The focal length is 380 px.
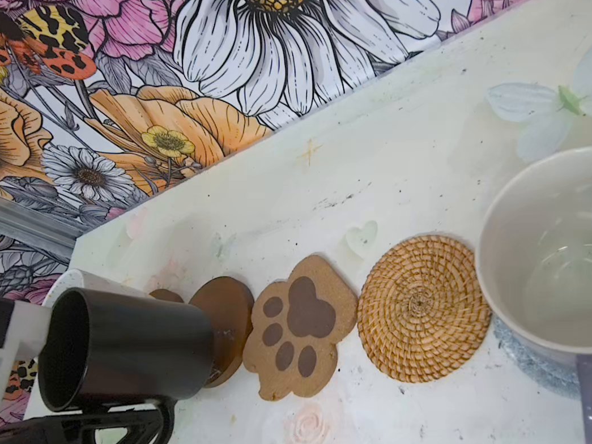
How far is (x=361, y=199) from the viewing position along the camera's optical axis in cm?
36.0

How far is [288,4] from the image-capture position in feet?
1.315

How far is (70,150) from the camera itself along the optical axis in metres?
0.618

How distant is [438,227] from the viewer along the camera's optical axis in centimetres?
29.2

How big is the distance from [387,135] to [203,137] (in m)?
0.286

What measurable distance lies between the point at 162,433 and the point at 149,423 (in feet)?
0.067

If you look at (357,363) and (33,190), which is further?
(33,190)

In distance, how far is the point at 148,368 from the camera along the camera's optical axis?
0.292m

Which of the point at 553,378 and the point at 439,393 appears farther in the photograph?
the point at 439,393

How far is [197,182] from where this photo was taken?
0.572 m

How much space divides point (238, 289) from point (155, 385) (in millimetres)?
124

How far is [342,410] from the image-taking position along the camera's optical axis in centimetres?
27.8

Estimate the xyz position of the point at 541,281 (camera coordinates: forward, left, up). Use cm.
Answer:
(21.6, -15.5, -3.5)

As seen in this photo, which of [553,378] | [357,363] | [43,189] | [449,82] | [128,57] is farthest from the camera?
[43,189]

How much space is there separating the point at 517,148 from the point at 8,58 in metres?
0.527

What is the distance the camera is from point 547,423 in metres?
0.188

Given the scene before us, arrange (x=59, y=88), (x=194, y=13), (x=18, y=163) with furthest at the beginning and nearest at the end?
(x=18, y=163)
(x=59, y=88)
(x=194, y=13)

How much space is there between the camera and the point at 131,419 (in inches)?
11.53

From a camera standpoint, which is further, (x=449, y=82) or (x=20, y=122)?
(x=20, y=122)

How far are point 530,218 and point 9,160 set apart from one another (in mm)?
704

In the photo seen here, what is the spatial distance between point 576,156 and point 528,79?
0.169 metres

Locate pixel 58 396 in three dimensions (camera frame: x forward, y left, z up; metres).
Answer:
(0.294, 0.168, -0.120)

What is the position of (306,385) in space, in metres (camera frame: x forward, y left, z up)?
(0.305, -0.009, -0.128)
